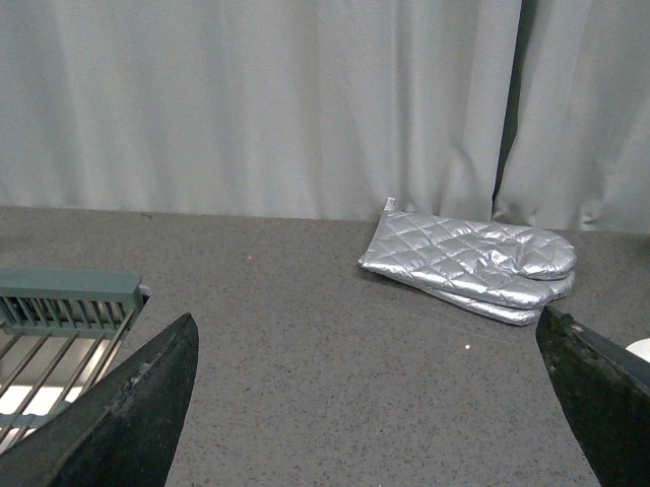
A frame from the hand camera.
[request] which is nearer, the spot at pixel (434,83) or the spot at pixel (562,208)
[reply] spot at pixel (434,83)
[request] Estimate the true distance between the spot at pixel (585,234) and the spot at pixel (565,68). (in millimetres) Leave out the unit.
[reply] 277
[request] Does the spot at pixel (585,234) or the spot at pixel (400,62) sit farther from the camera?
[reply] spot at pixel (585,234)
[request] What is the direct line distance between the spot at pixel (399,87) and the spot at pixel (539,16), in millimetres? Leave out the unit.
[reply] 188
[request] 200 mm: is the spot at pixel (539,16) farther than that from the camera? Write 1 for yes and 0 for no.
[reply] 1
[request] distance camera the spot at pixel (399,87)
(in millimetres) Leave out the unit.
[reply] 573
